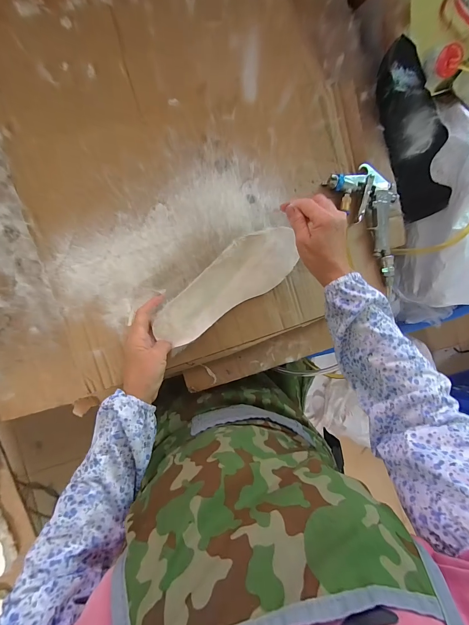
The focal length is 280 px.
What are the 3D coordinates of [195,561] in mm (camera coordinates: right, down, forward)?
(-26, 165, 187)

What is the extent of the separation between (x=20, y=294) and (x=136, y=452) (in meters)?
0.329

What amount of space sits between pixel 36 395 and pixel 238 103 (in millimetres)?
589

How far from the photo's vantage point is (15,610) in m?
0.243

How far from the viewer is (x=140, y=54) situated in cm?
44.0

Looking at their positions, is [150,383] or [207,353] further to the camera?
[207,353]

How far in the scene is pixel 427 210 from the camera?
0.559 meters

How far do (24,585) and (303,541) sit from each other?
26.9 cm

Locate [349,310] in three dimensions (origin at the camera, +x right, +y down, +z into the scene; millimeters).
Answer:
(142, -2, 350)

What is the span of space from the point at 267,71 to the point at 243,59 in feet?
0.141

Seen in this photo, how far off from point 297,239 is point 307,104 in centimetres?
27.2

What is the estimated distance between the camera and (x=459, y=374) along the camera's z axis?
125.9cm

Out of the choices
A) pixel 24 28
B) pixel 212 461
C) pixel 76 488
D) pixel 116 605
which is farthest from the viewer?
pixel 24 28

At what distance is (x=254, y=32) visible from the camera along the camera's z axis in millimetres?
464

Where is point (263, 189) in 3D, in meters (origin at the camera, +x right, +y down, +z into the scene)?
(0.049, -0.208, 0.478)

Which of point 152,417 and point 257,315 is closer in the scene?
point 152,417

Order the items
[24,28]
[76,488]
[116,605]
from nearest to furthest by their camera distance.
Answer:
[116,605], [76,488], [24,28]

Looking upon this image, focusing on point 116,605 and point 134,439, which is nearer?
point 116,605

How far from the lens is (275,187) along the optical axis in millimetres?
480

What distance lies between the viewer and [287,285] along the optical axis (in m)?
0.482

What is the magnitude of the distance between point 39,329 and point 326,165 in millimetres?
568

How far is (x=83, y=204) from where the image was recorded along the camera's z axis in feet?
1.447

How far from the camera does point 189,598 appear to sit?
0.168 m
